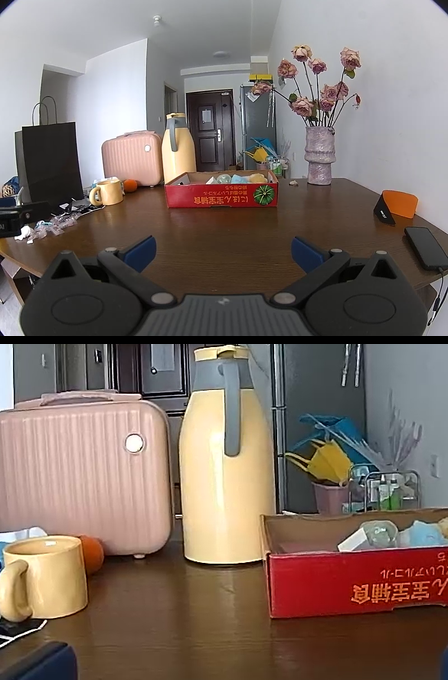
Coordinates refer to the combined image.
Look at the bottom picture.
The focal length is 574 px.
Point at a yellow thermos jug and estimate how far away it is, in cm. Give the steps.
Pixel: (228, 461)
Opposite edges: (178, 458), (271, 452)
Apparent size = sqrt((271 - 178)**2 + (458 - 452)**2) = 93 px
True size ~ 13.2 cm
Distance from the camera = focal length * true size / apparent size = 574 * 13.2 / 93 = 81.5 cm
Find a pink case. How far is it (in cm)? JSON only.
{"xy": [73, 475], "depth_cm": 81.3}
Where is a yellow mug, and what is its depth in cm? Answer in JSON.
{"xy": [44, 576], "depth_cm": 59.3}
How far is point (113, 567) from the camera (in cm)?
80.0
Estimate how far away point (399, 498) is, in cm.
238.7
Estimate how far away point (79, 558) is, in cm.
63.0
